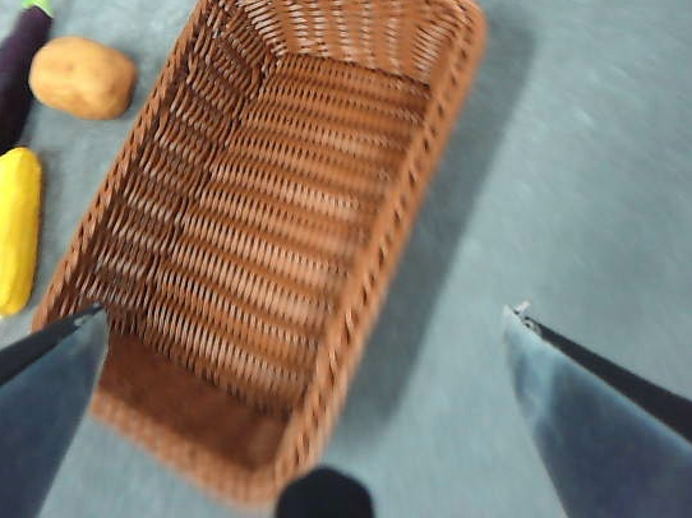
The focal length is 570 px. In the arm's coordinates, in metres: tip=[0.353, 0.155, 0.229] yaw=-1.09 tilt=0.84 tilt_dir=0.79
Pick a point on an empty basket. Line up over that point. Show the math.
Empty basket: at (284, 199)
Where the gripper would land: (432, 404)
Offset right in the image ~ -0.085 m
Offset up in the image ~ 0.127 m
Image right, in the arm's axes = (cos(yaw), sin(yaw)) = (cos(-1.09), sin(-1.09)) = (0.462, -0.887)
Image up, in the arm's axes = (-sin(yaw), cos(yaw)) = (0.887, 0.462)
Move = offset right * image right + offset up * image up = -0.085 * (0.462, -0.887) + 0.127 * (0.887, 0.462) = (0.073, 0.134) m
Goal = tip + move = (0.353, 0.155) + (0.073, 0.134) = (0.426, 0.289) m
Distance to move = sqrt(0.073**2 + 0.134**2) = 0.153 m
Lined up to begin with (within 0.02 m)? 0.153 >= 0.02, so no
